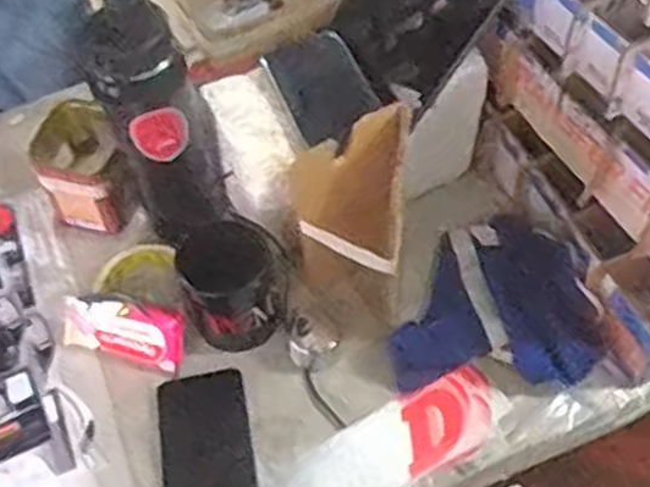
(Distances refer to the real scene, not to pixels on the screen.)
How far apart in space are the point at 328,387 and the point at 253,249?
143 mm

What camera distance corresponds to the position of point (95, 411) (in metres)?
0.805

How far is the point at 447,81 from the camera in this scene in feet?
2.624

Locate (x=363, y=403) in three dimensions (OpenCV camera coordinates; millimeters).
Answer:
(35, 145, 823)

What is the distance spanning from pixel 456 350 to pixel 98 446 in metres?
0.324

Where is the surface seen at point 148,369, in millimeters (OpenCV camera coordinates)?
(-159, 113, 819)

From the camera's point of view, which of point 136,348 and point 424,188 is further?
point 424,188

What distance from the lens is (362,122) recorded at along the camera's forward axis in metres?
0.717

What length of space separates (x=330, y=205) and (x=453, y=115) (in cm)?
17.5

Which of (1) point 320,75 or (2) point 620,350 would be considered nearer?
(2) point 620,350

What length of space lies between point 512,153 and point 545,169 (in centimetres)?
5.7

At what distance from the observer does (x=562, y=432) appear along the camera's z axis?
2.520ft

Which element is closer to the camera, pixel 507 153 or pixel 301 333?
pixel 301 333

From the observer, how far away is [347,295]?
0.849 metres

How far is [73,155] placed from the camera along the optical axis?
938 millimetres

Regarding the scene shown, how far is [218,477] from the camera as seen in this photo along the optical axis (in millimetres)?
757

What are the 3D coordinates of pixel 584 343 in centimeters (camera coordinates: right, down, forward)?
(22.4, 8.6, 78.3)

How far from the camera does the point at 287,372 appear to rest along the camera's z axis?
32.18 inches

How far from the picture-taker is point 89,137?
97.1 cm

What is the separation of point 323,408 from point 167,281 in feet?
0.713

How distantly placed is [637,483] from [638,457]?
48mm
